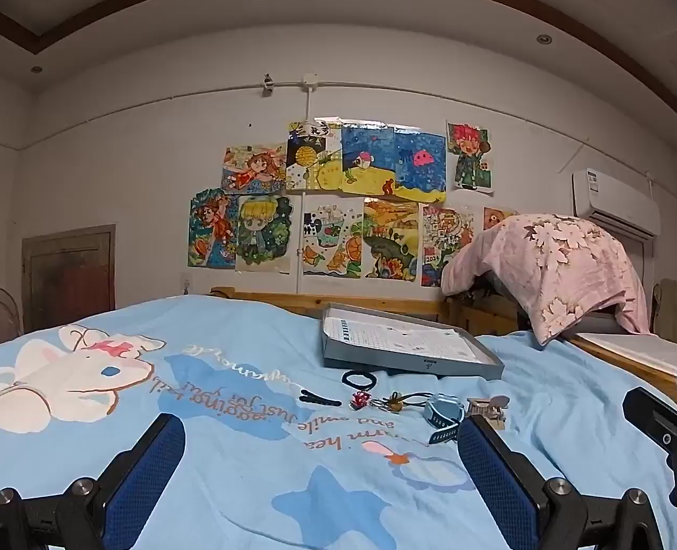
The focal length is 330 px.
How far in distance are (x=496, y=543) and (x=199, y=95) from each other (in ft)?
6.310

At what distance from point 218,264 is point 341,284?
57.9 cm

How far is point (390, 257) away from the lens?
147.1 cm

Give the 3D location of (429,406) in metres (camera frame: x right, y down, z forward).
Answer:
(0.126, 0.174, 0.403)

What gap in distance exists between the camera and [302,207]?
1.458 metres

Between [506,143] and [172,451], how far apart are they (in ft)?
6.047

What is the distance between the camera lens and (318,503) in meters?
0.192

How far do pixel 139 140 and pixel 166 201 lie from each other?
444mm

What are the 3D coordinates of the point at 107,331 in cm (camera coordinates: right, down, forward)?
(-39.1, 8.1, 44.7)

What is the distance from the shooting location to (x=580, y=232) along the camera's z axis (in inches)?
29.45

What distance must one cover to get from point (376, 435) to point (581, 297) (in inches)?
26.47

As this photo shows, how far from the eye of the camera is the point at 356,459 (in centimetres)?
26.0

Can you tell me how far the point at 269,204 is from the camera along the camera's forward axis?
1455mm

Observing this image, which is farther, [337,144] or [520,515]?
[337,144]

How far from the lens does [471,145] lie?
1.467 m

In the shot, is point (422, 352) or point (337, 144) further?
point (337, 144)

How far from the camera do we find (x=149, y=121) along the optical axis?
143.8 cm

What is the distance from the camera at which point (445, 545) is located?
0.149 m

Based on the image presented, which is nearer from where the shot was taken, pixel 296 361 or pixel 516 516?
pixel 516 516

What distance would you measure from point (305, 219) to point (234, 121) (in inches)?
25.02

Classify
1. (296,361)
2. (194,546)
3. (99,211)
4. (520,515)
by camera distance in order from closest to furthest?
1. (520,515)
2. (194,546)
3. (296,361)
4. (99,211)

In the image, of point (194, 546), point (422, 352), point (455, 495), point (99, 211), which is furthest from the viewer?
point (99, 211)

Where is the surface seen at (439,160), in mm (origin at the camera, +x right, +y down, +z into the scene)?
(488, -563, 1465)
